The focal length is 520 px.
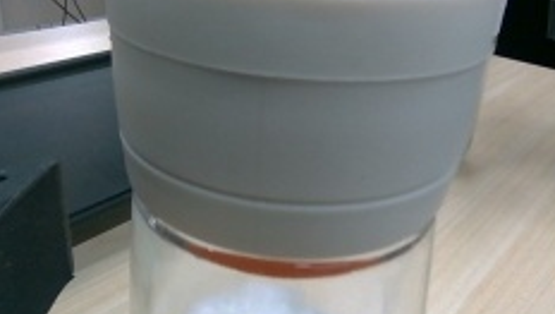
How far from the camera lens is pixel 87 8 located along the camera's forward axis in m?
1.773

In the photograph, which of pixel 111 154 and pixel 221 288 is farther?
pixel 111 154

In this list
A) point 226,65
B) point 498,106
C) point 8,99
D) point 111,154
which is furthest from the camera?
point 498,106

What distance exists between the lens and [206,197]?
0.068m

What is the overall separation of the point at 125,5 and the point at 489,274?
21.3 cm

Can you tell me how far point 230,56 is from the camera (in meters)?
0.057

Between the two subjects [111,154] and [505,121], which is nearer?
[111,154]

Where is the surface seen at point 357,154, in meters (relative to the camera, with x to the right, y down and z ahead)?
(0.010, 0.000, 0.062)

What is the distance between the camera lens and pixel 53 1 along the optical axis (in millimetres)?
1673

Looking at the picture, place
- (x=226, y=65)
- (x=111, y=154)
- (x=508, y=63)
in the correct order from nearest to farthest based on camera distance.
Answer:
1. (x=226, y=65)
2. (x=111, y=154)
3. (x=508, y=63)

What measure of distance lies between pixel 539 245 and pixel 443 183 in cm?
20.5

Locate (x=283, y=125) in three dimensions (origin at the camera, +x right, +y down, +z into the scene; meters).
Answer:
(0.001, -0.004, 0.060)

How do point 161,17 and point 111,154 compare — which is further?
point 111,154

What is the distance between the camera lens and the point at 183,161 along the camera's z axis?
67 millimetres

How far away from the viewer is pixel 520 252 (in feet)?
0.802

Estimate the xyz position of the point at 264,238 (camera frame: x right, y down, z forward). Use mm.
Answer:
(-2, 11, 68)

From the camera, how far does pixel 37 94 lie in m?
0.363

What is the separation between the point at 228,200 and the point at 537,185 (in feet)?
0.926

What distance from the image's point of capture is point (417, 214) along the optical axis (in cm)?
7.3

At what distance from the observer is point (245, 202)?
6.6 centimetres

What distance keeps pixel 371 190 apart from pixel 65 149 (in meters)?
0.265

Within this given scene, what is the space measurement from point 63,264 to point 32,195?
0.017m

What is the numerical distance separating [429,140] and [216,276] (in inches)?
1.37
